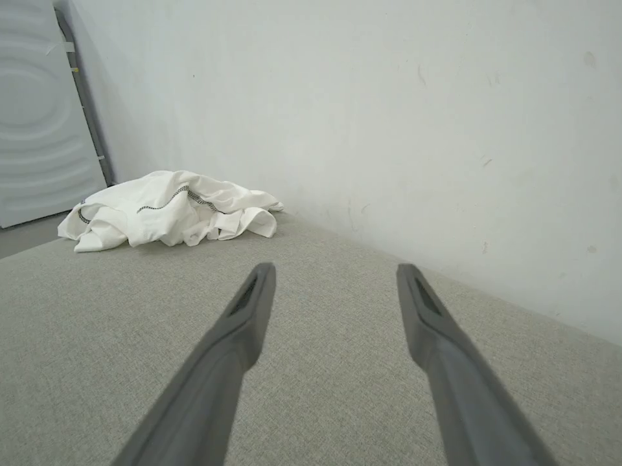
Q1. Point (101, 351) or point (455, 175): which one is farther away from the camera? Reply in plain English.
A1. The farther one is point (455, 175).

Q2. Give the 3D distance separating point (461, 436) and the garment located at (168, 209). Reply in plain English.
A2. My estimate is 42.3 centimetres.

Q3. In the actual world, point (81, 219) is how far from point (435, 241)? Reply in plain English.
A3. The distance is about 53.3 centimetres.

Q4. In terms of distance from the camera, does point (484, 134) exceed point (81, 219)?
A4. no

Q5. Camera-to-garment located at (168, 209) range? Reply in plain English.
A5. Approximately 42.0 centimetres.

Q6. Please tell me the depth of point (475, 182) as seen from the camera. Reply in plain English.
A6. About 43.5 centimetres.

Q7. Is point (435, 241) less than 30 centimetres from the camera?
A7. no

